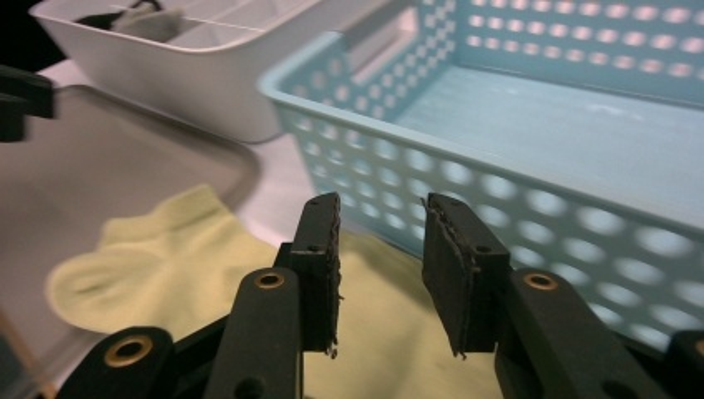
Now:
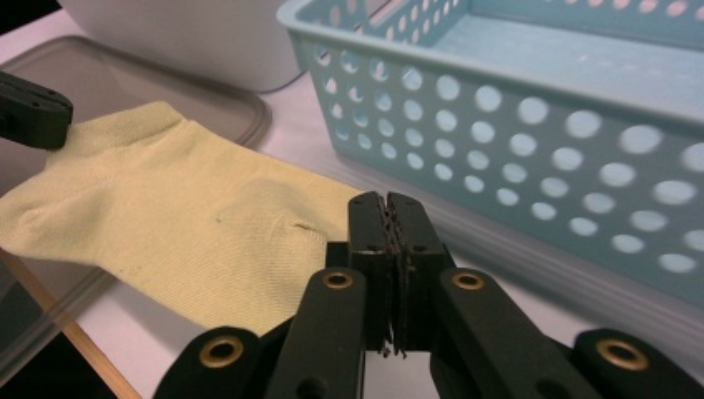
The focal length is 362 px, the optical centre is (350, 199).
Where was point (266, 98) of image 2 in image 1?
[256, 149]
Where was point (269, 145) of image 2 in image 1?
[259, 197]
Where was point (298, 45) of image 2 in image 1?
[279, 111]
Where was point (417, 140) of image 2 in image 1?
[395, 203]
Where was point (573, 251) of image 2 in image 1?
hidden
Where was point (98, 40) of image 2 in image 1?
[103, 89]
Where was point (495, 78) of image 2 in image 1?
[460, 158]
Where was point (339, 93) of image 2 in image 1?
[320, 156]
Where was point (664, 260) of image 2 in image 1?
[640, 332]
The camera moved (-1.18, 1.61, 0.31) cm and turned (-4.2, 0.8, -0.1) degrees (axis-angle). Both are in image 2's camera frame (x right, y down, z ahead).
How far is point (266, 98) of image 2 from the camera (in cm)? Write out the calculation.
Match in image 1: (256, 149)
Lens distortion: small
Without the rotation = (256, 149) rotated by (4.2, -0.8, 0.1) degrees = (249, 121)
Parallax in y = 121 - 98 = 23 px
Pixels from centre = 121 - 199 = -78 px
Depth = (focal length × move down - pixels from centre × move ahead) / parallax = (362 × 1.61 - (-78) × 0.31) / 23 = (582.82 - (-24.18)) / 23 = 607 / 23 = 26.4 cm
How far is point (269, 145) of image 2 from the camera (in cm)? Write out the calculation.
Match in image 1: (259, 197)
Lens distortion: small
Without the rotation = (259, 197) rotated by (4.2, -0.8, 0.1) degrees = (253, 170)
Parallax in y = 170 - 145 = 25 px
Pixels from centre = 170 - 199 = -29 px
Depth = (focal length × move down - pixels from centre × move ahead) / parallax = (362 × 1.61 - (-29) × 0.31) / 25 = (582.82 - (-8.99)) / 25 = 591.81 / 25 = 23.7 cm
